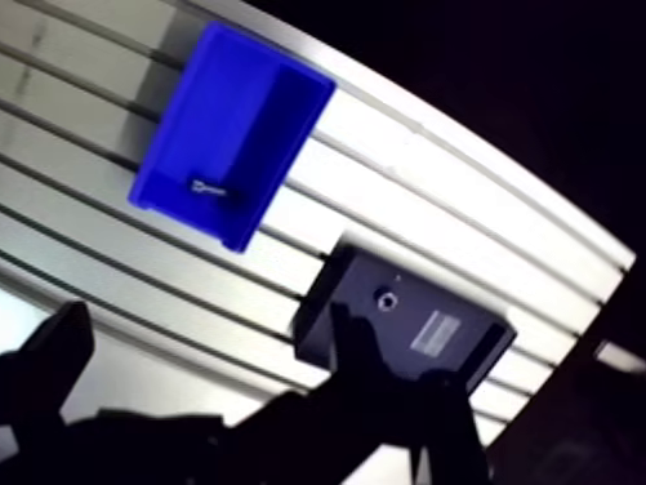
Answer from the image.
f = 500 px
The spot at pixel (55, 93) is zero centimetres above the table.
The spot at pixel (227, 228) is three centimetres above the table.
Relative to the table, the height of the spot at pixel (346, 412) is thirty-five centimetres.
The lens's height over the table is forty-three centimetres.
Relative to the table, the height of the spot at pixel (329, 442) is thirty-five centimetres.
